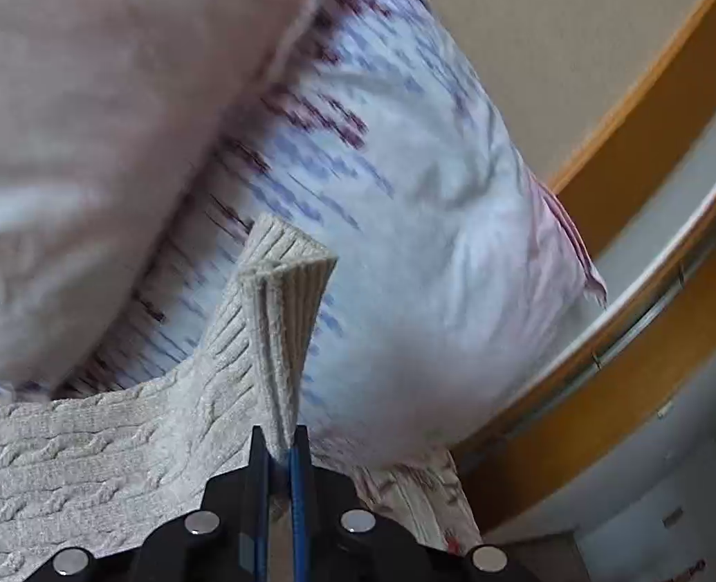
The z-distance from the camera to pixel column 310, row 387 is 32 cm.
The z-distance from the camera to pixel column 20, row 502 is 10 cm.
The z-distance from the camera to pixel column 397, row 129 is 27 cm.
The z-distance from the camera to pixel column 453, row 296 is 33 cm.
